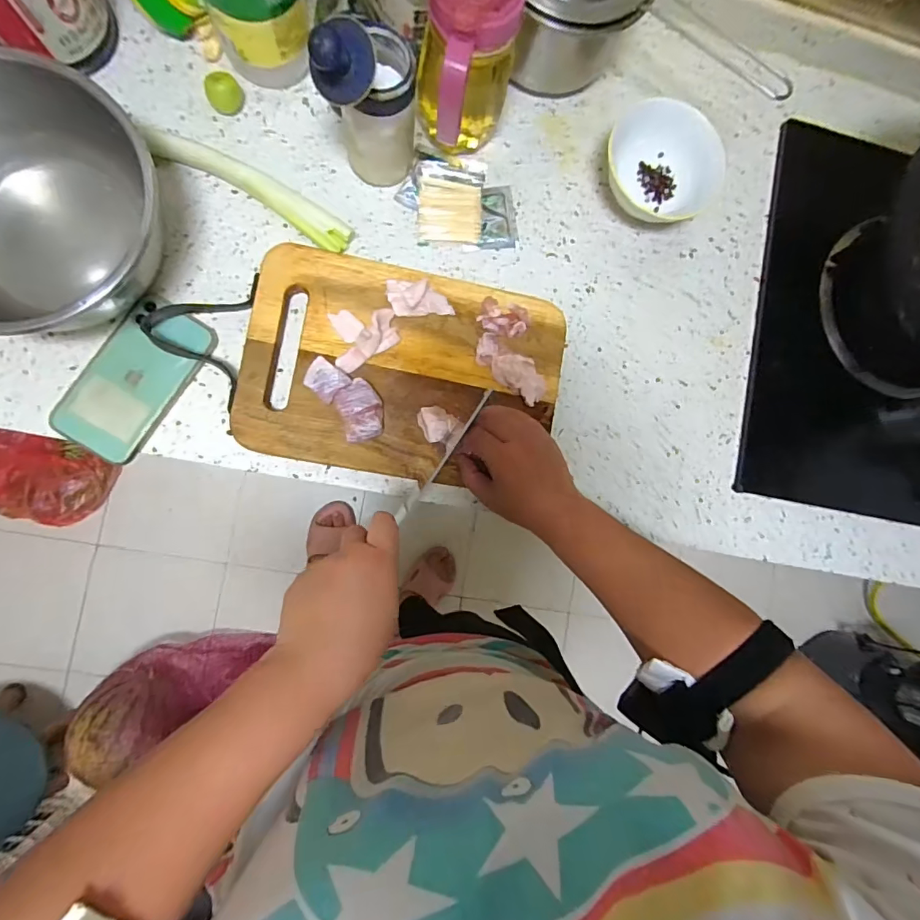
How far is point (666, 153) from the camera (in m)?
0.465
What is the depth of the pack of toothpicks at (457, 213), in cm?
48.3
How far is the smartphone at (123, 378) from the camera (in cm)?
43.2
